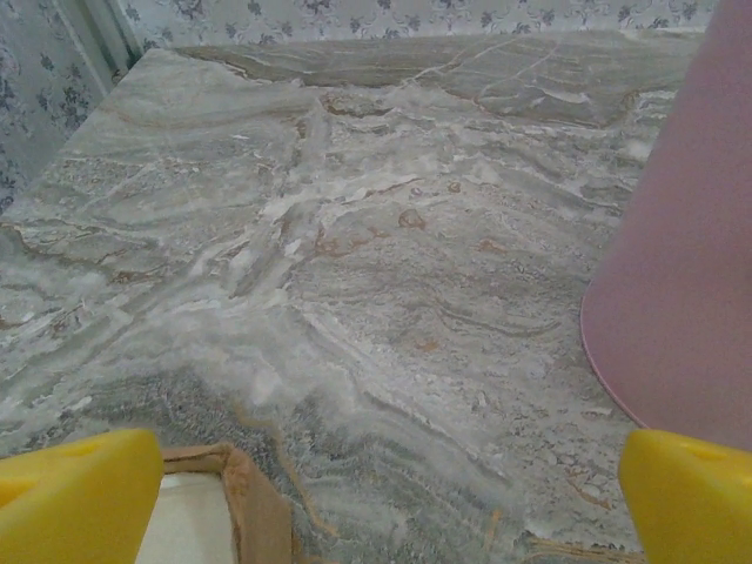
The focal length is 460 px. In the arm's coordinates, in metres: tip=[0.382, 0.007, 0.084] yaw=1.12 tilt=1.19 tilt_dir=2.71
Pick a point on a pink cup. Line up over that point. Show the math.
Pink cup: at (687, 247)
Spot straight below the gripper: (400, 540)
Offset right in the image ≈ 0.078 m
Offset up in the image ≈ 0.051 m
Image right, in the arm's axes = (cos(yaw), sin(yaw)) = (cos(1.12), sin(1.12)) = (0.436, 0.900)
Image up, in the arm's axes = (-sin(yaw), cos(yaw)) = (-0.900, 0.436)
Move = offset right · image right + offset up · image up = 0.078 · (0.436, 0.900) + 0.051 · (-0.900, 0.436) = (-0.012, 0.092) m
Target = tip + move = (0.382, 0.007) + (-0.012, 0.092) = (0.370, 0.099) m
Length of the move = √((-0.012)² + 0.092²) = 0.093 m
Lined up before moving (within 0.02 m)? 0.093 ≥ 0.02, so no
